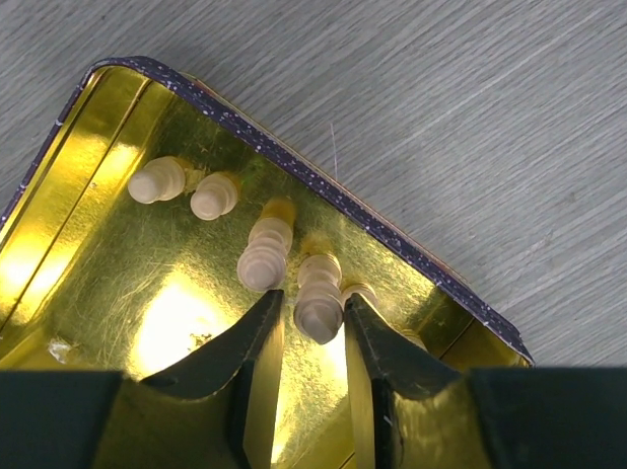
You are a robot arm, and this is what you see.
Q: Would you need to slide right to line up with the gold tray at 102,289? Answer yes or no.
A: No
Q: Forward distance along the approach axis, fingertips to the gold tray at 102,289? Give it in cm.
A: 2.8 centimetres
